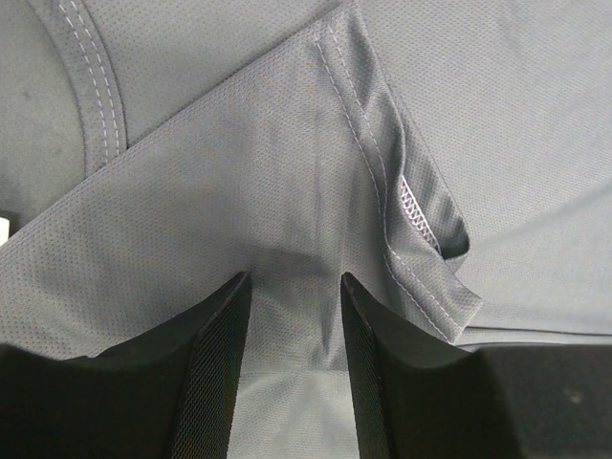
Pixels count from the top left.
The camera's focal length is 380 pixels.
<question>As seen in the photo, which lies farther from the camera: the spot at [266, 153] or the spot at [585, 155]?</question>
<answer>the spot at [585, 155]</answer>
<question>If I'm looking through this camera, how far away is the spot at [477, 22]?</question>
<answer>14.3cm</answer>
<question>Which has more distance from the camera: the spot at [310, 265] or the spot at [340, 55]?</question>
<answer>the spot at [310, 265]</answer>
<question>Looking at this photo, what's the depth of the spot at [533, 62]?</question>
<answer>15.7cm</answer>
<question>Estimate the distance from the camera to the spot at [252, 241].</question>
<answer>14.4cm</answer>
